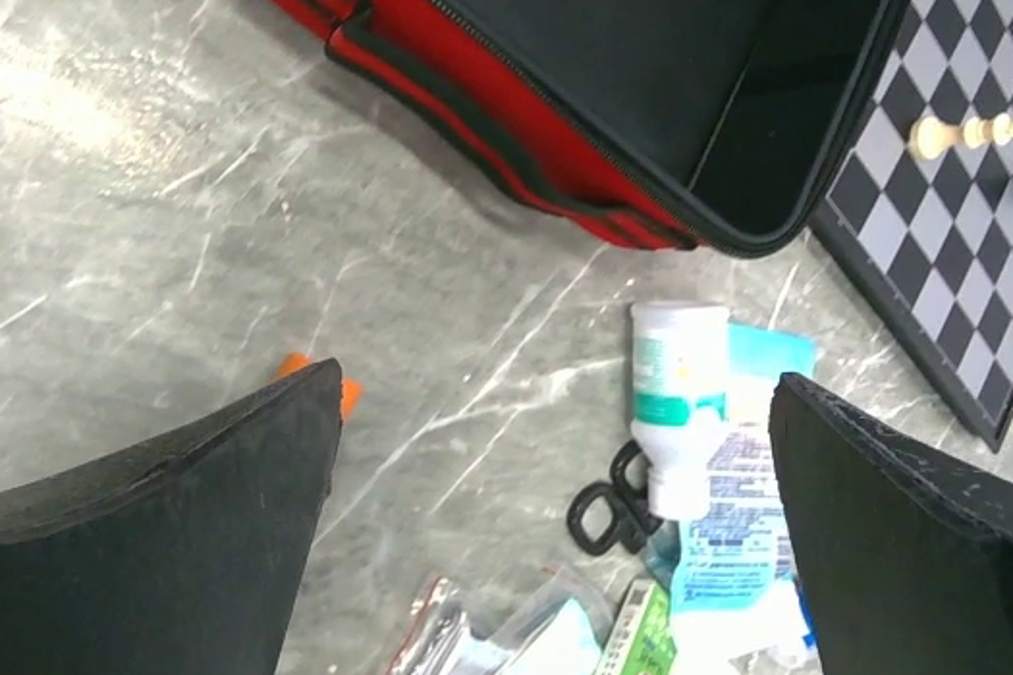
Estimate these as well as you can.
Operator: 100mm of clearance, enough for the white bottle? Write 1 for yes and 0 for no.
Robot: 1
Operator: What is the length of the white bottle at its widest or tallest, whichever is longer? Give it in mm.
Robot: Roughly 100mm.
